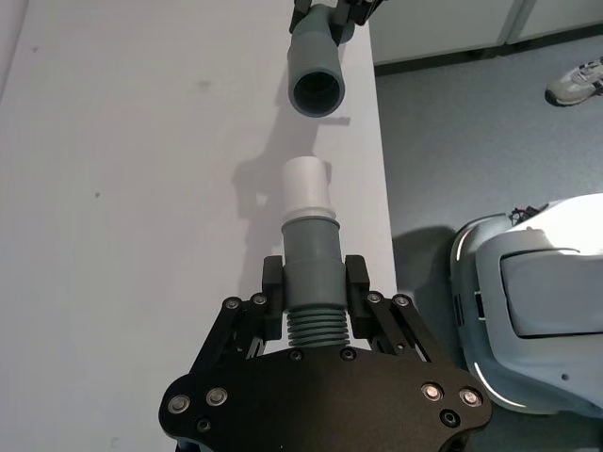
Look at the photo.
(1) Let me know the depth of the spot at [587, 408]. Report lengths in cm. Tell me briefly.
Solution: 72.2 cm or so.
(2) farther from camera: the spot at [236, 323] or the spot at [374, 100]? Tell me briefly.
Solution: Looks like the spot at [374, 100].
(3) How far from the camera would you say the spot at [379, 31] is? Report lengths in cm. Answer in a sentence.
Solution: Its depth is about 98.7 cm.
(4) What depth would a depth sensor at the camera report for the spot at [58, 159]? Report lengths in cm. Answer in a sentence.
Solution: The camera is 37.9 cm from the spot at [58, 159].
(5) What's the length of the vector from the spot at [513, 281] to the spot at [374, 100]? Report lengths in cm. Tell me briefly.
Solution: 47.3 cm
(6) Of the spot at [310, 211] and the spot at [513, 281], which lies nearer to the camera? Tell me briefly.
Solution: The spot at [310, 211], it seems.
